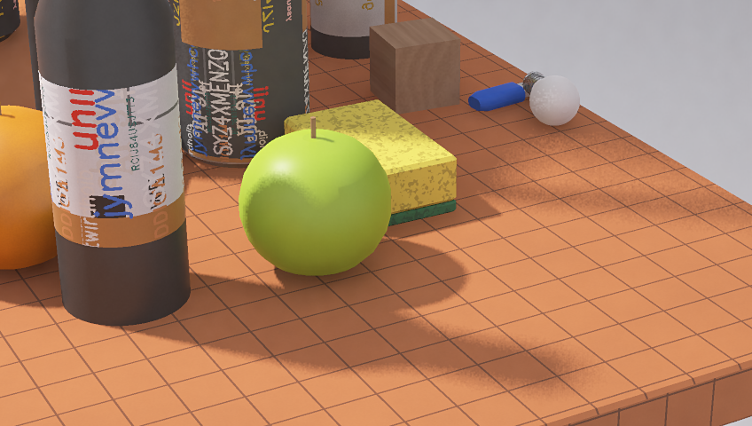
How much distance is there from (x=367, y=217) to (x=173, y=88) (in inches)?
4.31

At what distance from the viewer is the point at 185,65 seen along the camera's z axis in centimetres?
93.1

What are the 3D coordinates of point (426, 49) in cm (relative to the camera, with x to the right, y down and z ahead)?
(2.9, -9.4, 100.4)

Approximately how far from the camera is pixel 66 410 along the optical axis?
2.387ft

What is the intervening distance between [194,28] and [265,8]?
0.04m

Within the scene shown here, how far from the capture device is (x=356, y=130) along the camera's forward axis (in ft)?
3.00

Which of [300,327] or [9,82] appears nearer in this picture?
[300,327]

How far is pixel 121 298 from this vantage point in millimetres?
786

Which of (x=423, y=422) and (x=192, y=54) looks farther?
(x=192, y=54)

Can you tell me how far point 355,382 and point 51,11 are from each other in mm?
204

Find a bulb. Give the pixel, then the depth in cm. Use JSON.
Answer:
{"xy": [552, 98], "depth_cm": 97.9}

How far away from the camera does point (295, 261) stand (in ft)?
2.65

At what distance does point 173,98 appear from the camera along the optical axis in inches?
30.20

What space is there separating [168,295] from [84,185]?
68 millimetres

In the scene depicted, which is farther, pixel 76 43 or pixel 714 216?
pixel 714 216

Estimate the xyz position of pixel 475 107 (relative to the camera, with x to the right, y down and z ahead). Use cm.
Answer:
(5.8, -6.1, 101.5)

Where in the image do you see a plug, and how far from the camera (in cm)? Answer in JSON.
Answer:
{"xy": [497, 97], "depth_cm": 101.4}

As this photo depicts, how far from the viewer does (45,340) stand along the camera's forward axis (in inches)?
30.74

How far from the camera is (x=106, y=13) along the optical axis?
2.399 feet
